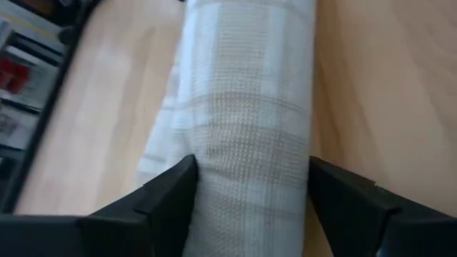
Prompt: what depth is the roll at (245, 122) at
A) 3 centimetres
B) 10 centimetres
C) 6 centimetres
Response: B)

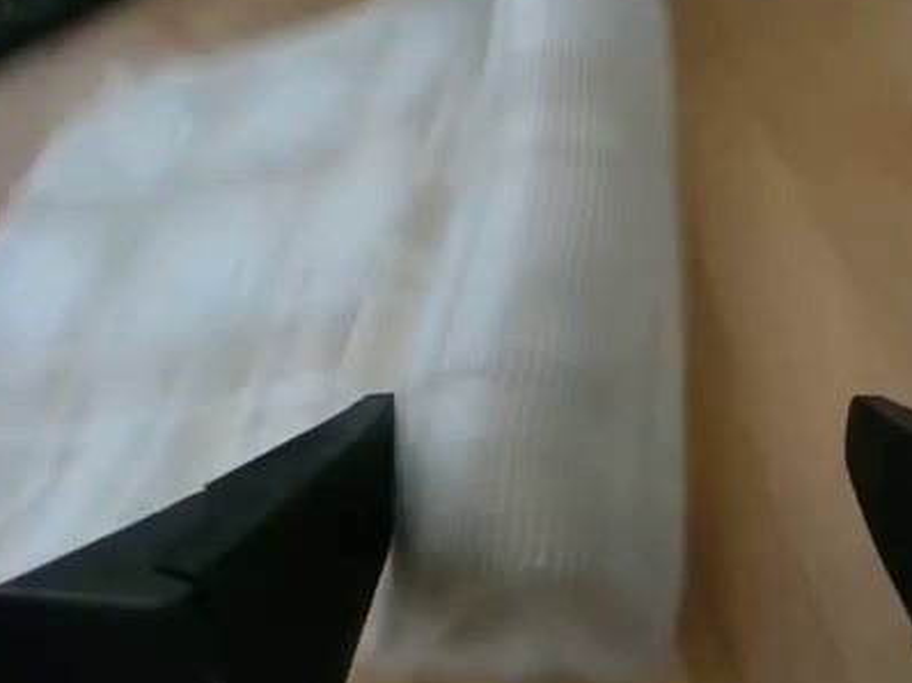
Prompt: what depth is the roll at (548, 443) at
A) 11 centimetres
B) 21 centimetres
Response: A)

